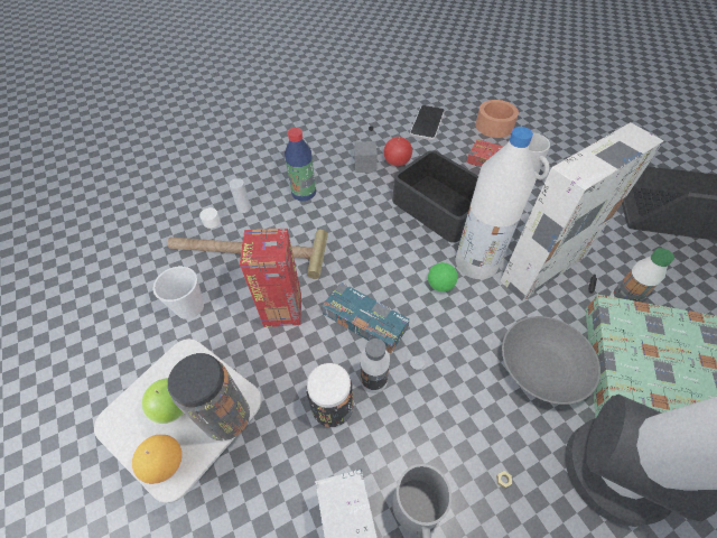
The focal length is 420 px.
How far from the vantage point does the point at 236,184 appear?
0.909 m

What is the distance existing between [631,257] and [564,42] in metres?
0.934

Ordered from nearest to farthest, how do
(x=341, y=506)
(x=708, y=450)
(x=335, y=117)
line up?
(x=708, y=450) → (x=341, y=506) → (x=335, y=117)

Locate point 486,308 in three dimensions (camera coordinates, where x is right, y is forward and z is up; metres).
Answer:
(0.244, 0.805, -0.076)

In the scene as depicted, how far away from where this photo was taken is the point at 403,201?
940 mm

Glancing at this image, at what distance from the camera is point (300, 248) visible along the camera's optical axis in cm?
86.5

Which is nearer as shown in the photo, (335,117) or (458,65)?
(335,117)

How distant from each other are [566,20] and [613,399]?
4.859ft

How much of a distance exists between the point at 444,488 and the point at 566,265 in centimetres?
49.3

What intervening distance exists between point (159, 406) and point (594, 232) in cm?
77.8

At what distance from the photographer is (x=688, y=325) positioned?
0.720m

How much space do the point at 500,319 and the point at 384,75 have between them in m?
0.886

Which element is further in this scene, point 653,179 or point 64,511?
point 653,179

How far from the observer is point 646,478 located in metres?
0.507

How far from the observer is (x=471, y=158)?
3.419ft

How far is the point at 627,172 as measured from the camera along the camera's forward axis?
64.5 cm

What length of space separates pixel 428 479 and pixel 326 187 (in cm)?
66.4

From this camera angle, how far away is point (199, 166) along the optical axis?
41.73 inches

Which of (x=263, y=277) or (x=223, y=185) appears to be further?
(x=223, y=185)

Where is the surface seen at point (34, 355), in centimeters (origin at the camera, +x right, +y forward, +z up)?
(-57.9, 75.4, -15.5)

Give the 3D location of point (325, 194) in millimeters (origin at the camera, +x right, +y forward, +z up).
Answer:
(-78, 996, 175)

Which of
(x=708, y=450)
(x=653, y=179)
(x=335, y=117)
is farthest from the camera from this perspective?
(x=335, y=117)

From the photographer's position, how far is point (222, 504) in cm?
61.1
